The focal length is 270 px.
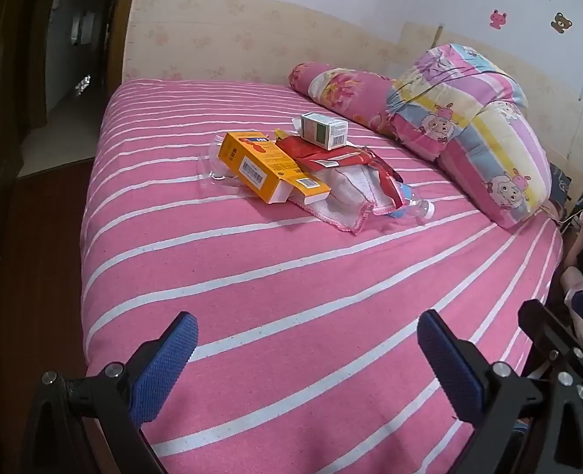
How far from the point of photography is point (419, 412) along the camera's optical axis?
0.18 meters

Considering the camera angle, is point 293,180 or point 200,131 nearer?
point 293,180

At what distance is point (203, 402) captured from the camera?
16.0 cm

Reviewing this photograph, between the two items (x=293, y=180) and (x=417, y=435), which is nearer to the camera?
(x=417, y=435)

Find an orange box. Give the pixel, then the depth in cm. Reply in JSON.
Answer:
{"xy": [266, 166], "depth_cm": 32.2}

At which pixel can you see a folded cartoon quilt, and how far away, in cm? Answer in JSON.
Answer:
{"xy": [474, 129], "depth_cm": 56.3}

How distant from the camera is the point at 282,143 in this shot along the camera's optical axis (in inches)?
16.68

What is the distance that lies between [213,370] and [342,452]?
0.392ft

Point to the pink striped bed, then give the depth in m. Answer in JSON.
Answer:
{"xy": [292, 285], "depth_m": 0.272}

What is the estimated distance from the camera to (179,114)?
0.60m

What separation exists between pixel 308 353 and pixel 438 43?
2347 mm

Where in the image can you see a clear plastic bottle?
[411, 209]

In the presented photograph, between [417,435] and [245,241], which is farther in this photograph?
[245,241]

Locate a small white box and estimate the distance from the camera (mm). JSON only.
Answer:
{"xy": [324, 130], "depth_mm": 372}

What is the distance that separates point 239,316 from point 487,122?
0.76 m

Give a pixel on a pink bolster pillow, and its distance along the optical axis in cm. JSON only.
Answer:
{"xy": [340, 85], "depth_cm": 93.0}

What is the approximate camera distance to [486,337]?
26.5 centimetres

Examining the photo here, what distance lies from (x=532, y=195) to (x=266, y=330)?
0.71m

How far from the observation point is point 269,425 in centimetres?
16.0

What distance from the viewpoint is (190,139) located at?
48.6 centimetres

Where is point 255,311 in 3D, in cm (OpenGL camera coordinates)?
(-3.3, -6.8, -23.6)

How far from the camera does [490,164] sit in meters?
0.54

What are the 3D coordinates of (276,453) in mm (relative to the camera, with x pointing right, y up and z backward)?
(-13, -153, -144)
